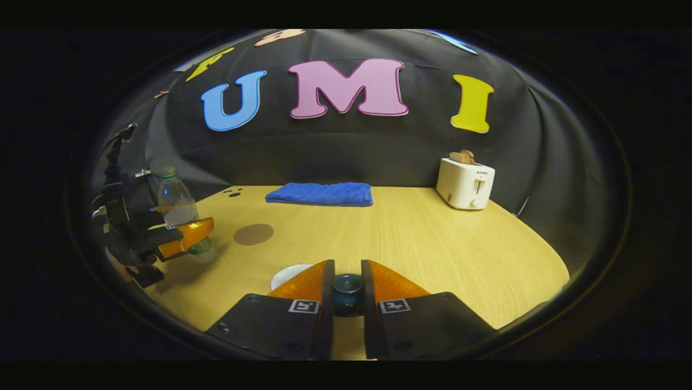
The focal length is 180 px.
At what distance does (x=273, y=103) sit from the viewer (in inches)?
19.46

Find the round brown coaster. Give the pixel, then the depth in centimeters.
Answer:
[253, 234], 36.5 centimeters

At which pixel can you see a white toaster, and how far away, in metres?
(465, 183), 0.413 metres

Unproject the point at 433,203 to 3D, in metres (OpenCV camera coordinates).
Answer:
(0.283, 0.017, 0.516)

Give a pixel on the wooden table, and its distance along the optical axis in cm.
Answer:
[432,244], 32.2 cm

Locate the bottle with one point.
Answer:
(174,203)

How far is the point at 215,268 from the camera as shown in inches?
9.27

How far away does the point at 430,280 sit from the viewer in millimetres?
227

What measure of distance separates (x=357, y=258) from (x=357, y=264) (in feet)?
0.06

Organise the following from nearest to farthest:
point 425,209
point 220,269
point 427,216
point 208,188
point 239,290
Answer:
point 239,290
point 220,269
point 427,216
point 425,209
point 208,188

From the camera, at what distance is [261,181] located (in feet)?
2.25

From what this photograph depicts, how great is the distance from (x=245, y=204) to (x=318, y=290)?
1.823ft

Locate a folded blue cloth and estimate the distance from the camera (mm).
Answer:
(319, 194), 568 mm

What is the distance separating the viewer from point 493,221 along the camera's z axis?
0.37 meters

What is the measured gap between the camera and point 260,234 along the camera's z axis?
0.37m

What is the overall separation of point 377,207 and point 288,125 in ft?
1.46

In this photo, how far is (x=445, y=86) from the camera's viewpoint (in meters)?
0.40

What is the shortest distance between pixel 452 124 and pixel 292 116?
569 millimetres

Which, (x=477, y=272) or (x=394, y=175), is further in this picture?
(x=394, y=175)

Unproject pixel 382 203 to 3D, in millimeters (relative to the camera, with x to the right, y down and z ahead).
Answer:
(110, 16, 529)

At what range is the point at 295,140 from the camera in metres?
0.57

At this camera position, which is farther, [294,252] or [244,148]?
[244,148]
